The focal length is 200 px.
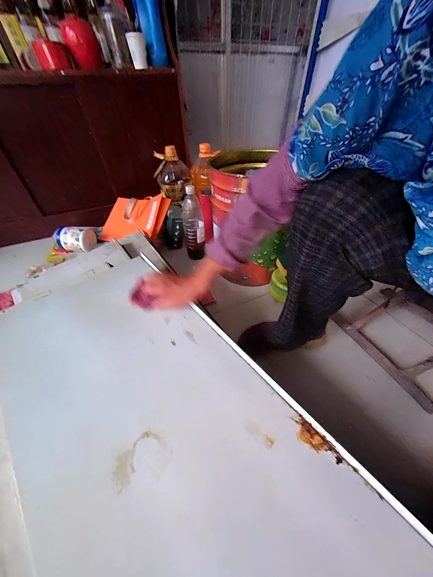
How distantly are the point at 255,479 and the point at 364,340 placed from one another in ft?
1.364

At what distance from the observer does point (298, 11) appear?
1.133 m

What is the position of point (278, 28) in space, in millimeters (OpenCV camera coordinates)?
(353, -1467, 1146)

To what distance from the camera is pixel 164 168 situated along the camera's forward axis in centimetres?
85.4

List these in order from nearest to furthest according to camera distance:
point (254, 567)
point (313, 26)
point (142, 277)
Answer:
point (254, 567) → point (142, 277) → point (313, 26)

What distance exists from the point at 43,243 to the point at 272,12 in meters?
1.666

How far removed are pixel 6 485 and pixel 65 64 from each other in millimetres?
1142

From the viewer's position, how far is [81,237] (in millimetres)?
833

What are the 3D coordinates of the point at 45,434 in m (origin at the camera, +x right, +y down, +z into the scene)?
(-0.279, 0.238, 0.330)

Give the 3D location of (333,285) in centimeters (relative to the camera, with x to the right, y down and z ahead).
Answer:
(17.0, -0.4, 29.4)

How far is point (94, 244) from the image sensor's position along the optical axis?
2.871 feet

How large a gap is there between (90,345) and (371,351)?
66.5cm

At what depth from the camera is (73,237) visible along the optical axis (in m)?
0.820

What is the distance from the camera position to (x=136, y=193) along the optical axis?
1.066 m

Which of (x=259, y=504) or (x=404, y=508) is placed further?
(x=259, y=504)

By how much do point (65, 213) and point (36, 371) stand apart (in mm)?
933

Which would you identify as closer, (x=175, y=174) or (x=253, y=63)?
(x=175, y=174)

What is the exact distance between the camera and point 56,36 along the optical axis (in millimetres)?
678

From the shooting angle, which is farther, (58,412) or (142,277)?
(142,277)

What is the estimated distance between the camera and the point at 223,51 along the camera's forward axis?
1135 millimetres

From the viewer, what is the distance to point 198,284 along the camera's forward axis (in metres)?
0.409

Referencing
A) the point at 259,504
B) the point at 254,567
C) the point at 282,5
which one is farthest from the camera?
the point at 282,5

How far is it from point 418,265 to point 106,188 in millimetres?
1139
